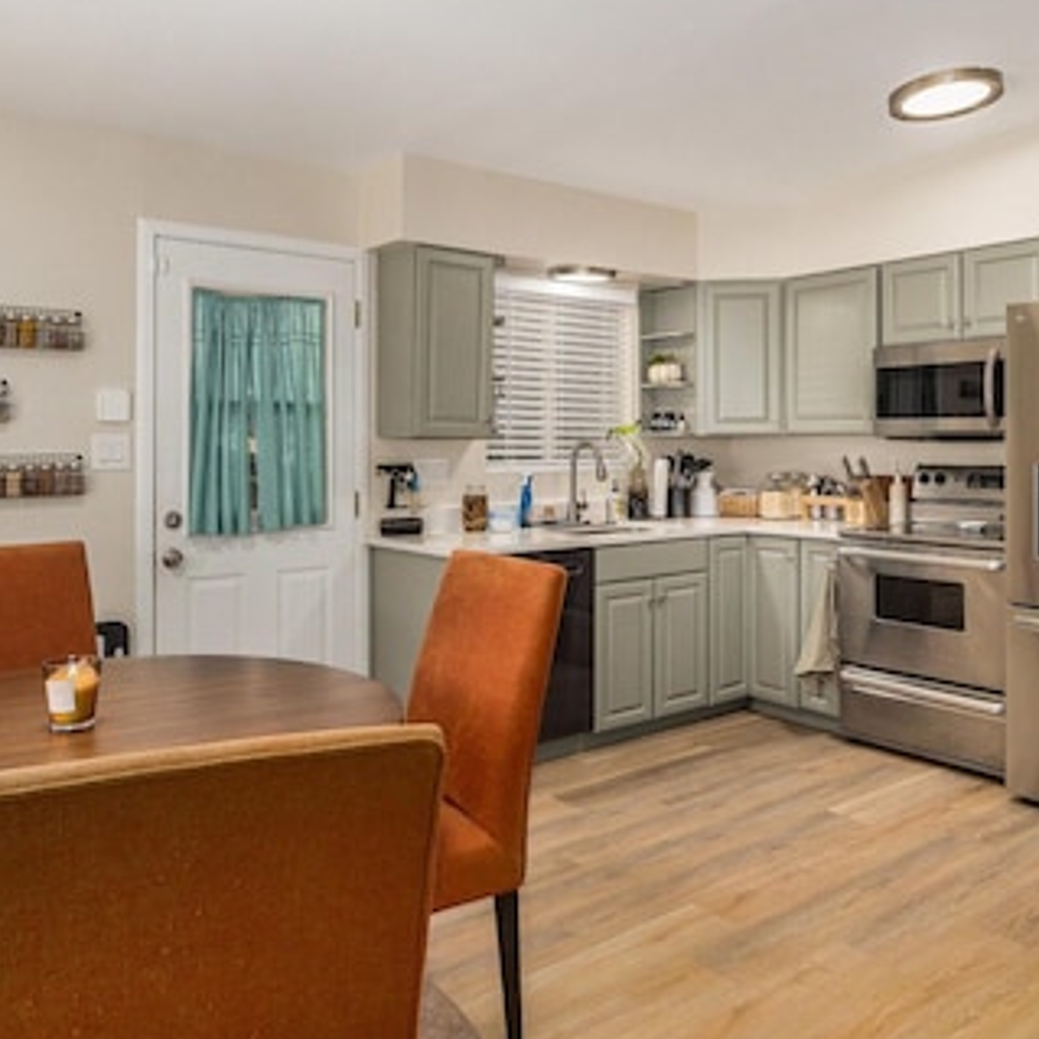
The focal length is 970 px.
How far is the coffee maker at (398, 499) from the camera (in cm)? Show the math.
Opposite edges: (397, 463), (402, 536)
True span: about 31.6 cm
Span in the image = sqrt((402 - 397)^2 + (536 - 463)^2) = 73 px
Depth = focal length * true span / span in the image = 970 * 31.6 / 73 = 419.9 cm
